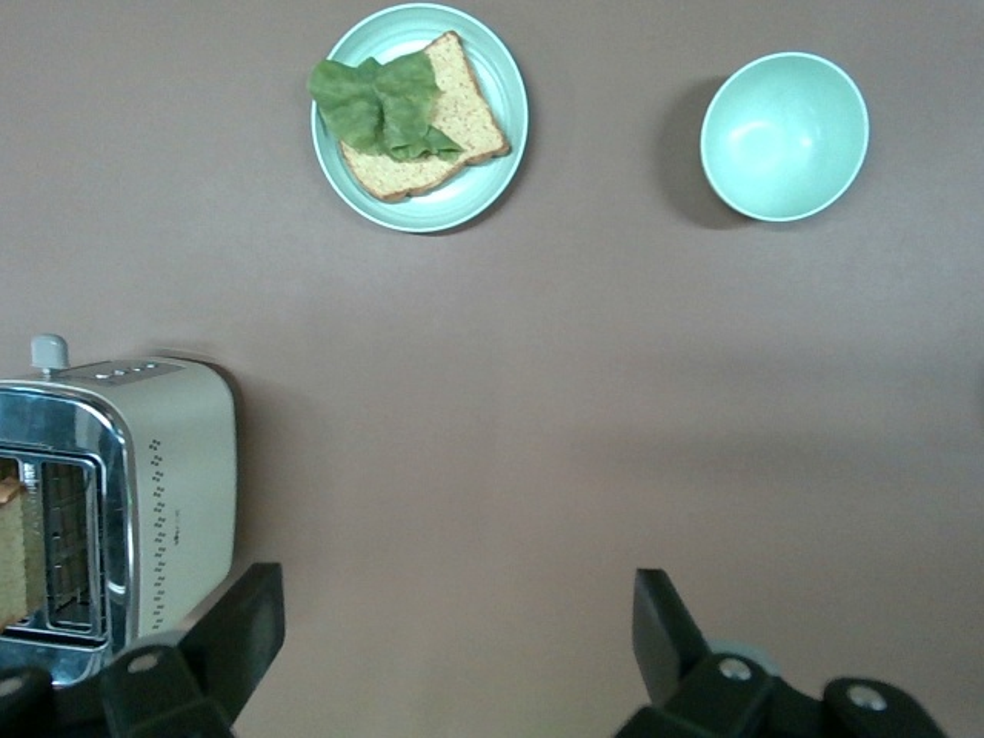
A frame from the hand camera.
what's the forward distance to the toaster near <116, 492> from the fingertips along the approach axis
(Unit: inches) 11.1
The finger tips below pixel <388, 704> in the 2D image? no
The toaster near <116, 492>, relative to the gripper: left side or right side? left
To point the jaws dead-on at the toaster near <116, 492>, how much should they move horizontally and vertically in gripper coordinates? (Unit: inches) 11.0 to the left / 2.0 down
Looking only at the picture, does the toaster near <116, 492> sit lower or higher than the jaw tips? higher
